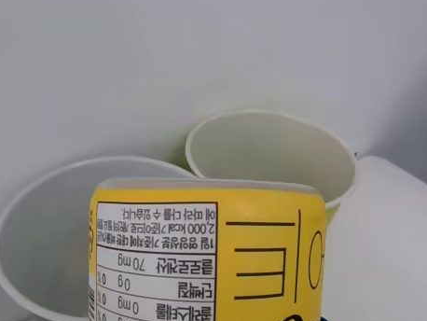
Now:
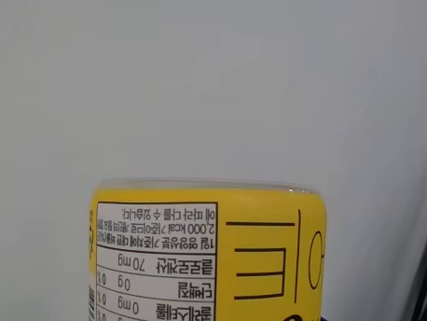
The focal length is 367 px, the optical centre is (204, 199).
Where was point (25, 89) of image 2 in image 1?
out of view
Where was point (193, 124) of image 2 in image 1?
out of view
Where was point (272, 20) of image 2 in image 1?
out of view
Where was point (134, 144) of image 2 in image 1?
out of view
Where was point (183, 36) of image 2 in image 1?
out of view
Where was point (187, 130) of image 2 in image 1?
out of view
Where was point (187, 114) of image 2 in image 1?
out of view
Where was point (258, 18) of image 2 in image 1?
out of view
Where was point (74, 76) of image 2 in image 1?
out of view
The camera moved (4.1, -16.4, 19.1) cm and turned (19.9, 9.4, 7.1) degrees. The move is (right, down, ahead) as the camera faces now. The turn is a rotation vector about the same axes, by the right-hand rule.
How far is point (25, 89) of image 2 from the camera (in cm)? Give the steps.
In image 1: out of view, so can't triangulate
Depth by eye ≈ 24.0 cm
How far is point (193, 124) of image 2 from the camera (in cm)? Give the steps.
In image 1: out of view, so can't triangulate
Depth by eye ≈ 33.4 cm
